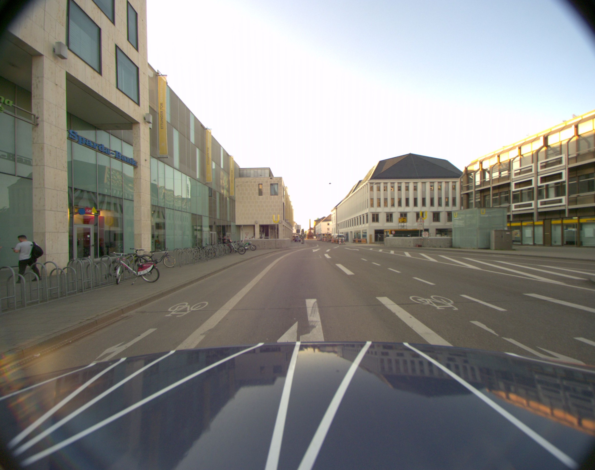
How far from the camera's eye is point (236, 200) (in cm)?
4369

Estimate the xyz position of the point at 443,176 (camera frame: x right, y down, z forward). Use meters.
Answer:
(30.13, -12.70, 43.43)

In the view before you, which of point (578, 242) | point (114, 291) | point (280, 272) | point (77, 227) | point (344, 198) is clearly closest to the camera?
point (114, 291)

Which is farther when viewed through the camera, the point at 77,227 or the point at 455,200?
the point at 455,200

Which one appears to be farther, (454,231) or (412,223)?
(412,223)

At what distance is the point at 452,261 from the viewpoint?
11620 mm

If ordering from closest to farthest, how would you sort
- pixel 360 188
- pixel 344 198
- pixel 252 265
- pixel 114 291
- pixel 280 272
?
pixel 114 291, pixel 280 272, pixel 252 265, pixel 360 188, pixel 344 198

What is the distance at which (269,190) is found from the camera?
43.5m

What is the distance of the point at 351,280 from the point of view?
7.35 meters

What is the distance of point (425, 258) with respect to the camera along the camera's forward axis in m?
13.4

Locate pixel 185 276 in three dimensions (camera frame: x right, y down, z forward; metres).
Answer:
(-4.79, 1.65, 8.84)

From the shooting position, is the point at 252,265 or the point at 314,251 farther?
the point at 314,251

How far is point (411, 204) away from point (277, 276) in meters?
43.2

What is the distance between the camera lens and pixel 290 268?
1058 cm

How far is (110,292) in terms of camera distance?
21.6 ft

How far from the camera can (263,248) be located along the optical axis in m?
26.3

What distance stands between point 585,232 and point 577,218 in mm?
1459

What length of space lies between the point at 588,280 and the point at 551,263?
5.98 metres

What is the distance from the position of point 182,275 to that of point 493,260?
16838 millimetres

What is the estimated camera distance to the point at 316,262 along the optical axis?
12606 mm

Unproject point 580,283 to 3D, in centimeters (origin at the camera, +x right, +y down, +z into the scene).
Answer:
(837, 136, 620)

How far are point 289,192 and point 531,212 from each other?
128ft

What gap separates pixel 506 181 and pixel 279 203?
3469cm
